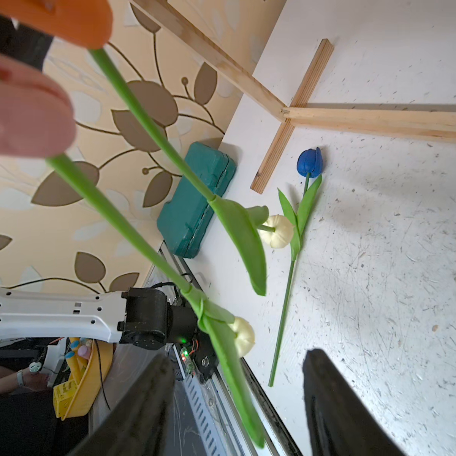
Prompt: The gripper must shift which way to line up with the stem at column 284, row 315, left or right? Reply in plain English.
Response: To center on the stem at column 284, row 315, the arm must translate right.

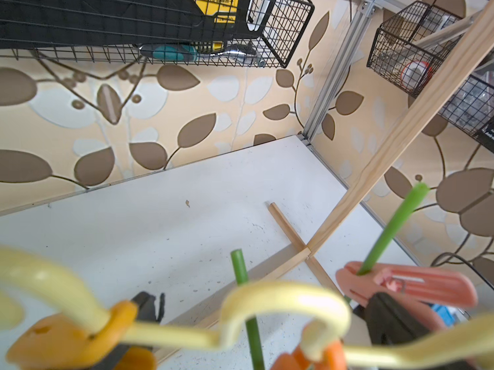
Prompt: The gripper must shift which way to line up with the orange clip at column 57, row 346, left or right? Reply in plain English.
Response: To center on the orange clip at column 57, row 346, the arm must translate left.

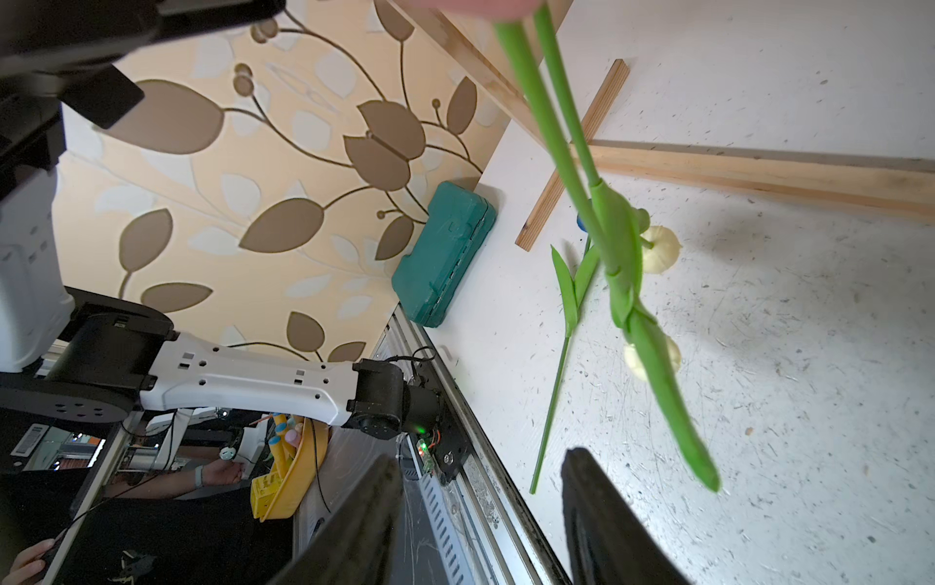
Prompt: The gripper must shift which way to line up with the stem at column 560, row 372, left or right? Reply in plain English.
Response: To center on the stem at column 560, row 372, the arm must translate right.

